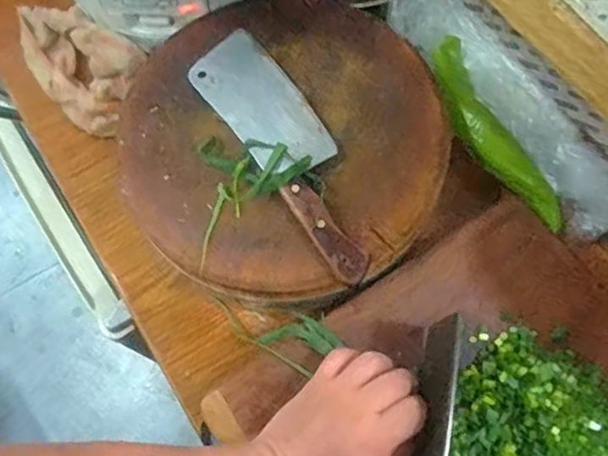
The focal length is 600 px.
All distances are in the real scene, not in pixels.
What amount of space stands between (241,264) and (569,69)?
0.313 metres

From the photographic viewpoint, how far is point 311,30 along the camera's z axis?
1.975 feet

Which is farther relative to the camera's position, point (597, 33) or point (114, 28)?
point (114, 28)

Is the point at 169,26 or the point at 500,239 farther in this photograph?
the point at 169,26

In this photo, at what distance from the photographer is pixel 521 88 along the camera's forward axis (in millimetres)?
602

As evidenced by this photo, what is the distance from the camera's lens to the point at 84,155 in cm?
64.2

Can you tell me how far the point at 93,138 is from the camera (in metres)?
0.641

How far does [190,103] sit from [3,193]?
1068 mm

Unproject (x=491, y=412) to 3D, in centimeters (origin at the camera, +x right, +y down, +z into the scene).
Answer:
(15.0, 14.7, 48.1)

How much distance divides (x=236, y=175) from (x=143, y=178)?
3.47 inches

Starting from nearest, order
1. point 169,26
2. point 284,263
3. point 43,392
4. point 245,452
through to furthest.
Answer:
point 245,452
point 284,263
point 169,26
point 43,392

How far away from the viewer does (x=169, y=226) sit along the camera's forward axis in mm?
528

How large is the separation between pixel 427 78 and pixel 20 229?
1.168m

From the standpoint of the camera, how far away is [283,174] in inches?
20.46

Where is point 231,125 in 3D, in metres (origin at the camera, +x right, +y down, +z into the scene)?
(-0.066, -0.094, 0.550)

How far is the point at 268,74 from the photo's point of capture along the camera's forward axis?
1.846 ft

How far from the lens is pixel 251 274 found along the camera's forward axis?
504 mm

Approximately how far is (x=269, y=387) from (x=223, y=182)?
18.2cm

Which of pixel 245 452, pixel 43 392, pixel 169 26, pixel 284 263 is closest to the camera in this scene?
pixel 245 452

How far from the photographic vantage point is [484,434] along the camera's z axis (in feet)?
1.553

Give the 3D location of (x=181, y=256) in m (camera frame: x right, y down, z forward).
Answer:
(-0.106, 0.024, 0.519)

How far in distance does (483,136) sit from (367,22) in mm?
161

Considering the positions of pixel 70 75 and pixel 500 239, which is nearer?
pixel 500 239
